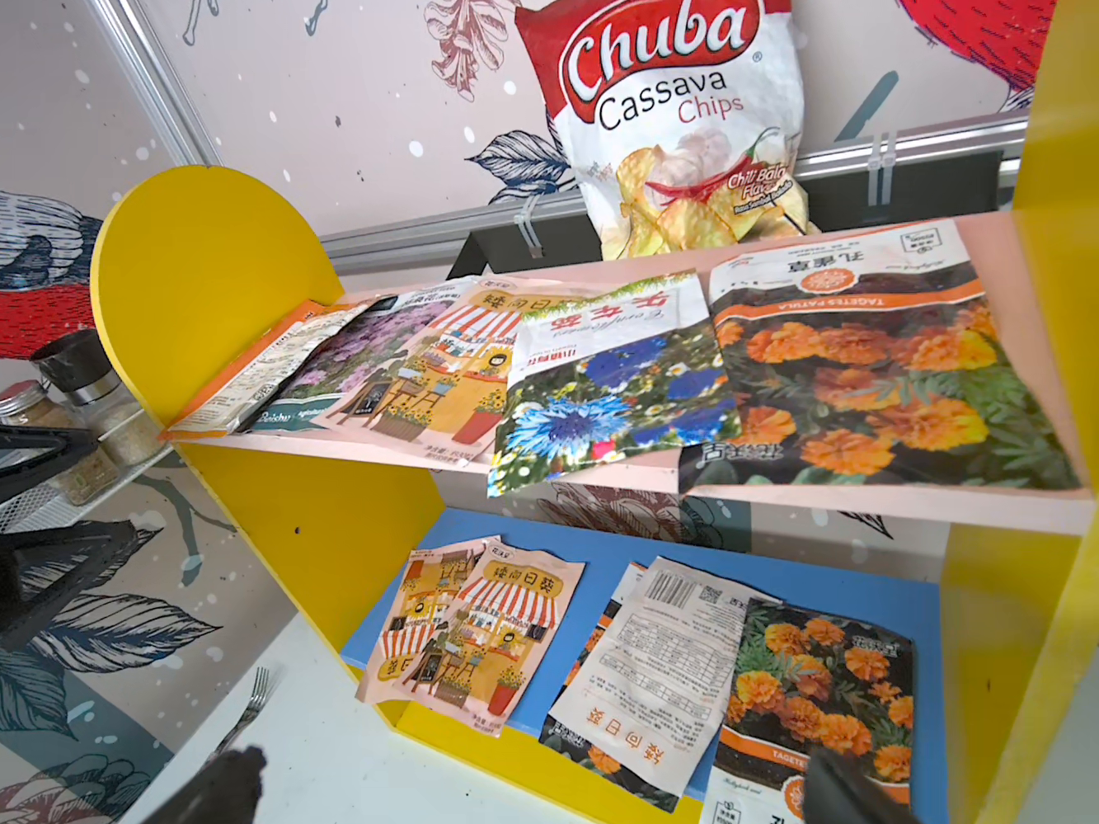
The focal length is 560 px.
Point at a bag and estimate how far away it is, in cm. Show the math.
Pixel: (665, 64)
Edge pixels: (551, 125), (802, 91)
Apparent size = √((802 - 551)² + (125 - 91)²) = 253 px
Actual size ≈ 16.8 cm
Depth = focal length · actual size / apparent size = 560 · 16.8 / 253 = 37.2 cm
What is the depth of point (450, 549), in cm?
61.4
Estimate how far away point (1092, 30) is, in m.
0.179
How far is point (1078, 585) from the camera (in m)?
0.163
